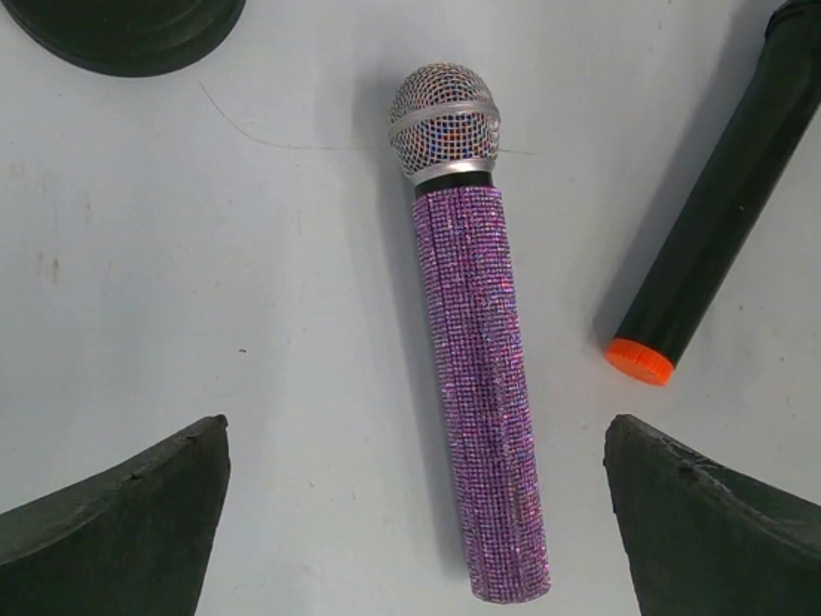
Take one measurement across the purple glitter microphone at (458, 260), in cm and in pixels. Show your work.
Real span: about 23.4 cm
Edges: (437, 64), (496, 601)
Span in pixels = sqrt((496 - 437)^2 + (601 - 64)^2) = 540 px
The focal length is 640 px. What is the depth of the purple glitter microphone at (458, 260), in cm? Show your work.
Distance from the camera = focal length * real span / span in pixels = 640 * 23.4 / 540 = 27.7 cm
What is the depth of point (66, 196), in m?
0.278
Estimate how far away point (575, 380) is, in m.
0.324
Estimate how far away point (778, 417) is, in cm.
34.9
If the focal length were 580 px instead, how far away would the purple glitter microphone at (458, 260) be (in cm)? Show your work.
Distance from the camera = focal length * real span / span in pixels = 580 * 23.4 / 540 = 25.1 cm
